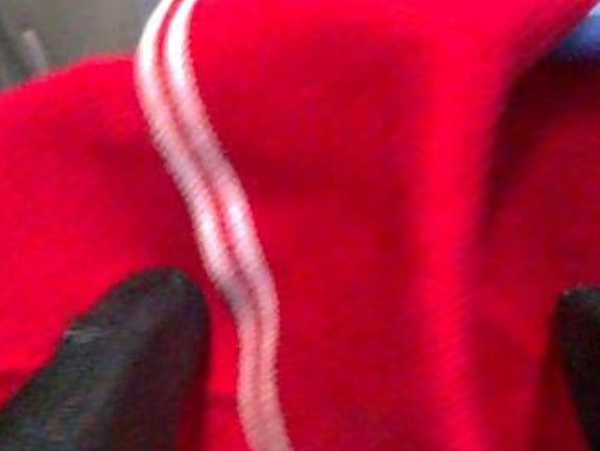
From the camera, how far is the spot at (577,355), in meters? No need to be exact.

around 0.09 meters

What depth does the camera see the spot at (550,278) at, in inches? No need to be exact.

around 4 inches

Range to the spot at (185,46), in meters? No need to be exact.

around 0.09 meters

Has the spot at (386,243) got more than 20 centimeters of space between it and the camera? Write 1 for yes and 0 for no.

0

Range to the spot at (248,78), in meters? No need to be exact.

around 0.09 meters

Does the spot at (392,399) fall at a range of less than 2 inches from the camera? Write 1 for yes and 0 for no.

0

